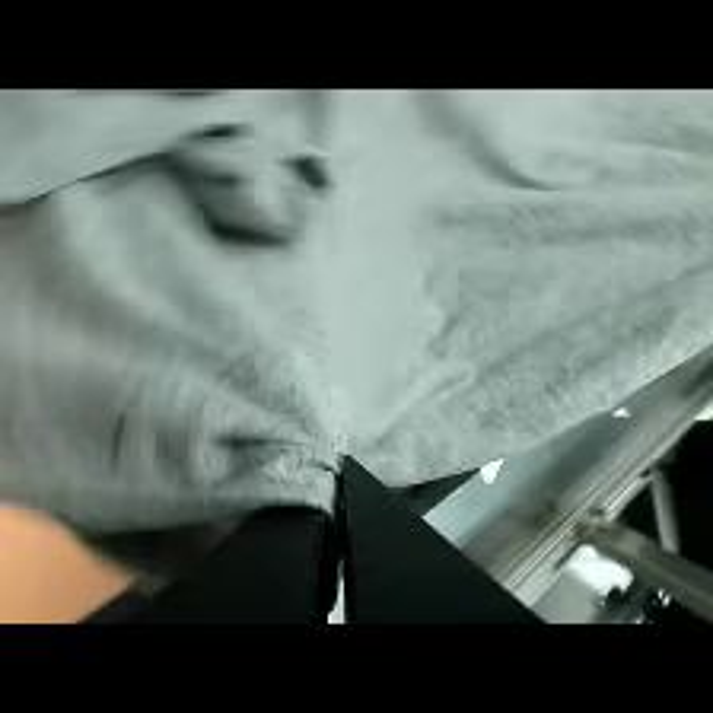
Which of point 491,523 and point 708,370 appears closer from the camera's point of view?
point 491,523

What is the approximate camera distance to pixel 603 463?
26.35 inches

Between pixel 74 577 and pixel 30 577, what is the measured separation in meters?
0.02

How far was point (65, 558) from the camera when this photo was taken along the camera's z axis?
0.35 meters

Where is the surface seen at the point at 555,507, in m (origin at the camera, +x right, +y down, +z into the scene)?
(0.183, 0.114, 0.626)

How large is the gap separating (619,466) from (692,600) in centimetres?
19.2

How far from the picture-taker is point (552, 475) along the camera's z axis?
0.62 meters

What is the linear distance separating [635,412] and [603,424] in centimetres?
5.6

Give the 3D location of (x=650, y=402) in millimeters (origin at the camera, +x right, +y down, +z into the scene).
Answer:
(298, 32, 716)

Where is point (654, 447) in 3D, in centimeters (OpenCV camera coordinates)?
(29.7, 7.2, 70.6)

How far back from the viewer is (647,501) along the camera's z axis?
2.274ft

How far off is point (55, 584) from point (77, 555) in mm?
16

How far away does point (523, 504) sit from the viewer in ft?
1.96

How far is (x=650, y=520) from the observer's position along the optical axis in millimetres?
700

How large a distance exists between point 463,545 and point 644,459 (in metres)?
0.24

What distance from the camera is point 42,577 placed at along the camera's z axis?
0.35m

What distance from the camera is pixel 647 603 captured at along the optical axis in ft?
2.31

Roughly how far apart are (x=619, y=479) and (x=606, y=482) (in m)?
0.01

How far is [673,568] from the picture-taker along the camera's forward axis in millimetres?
537
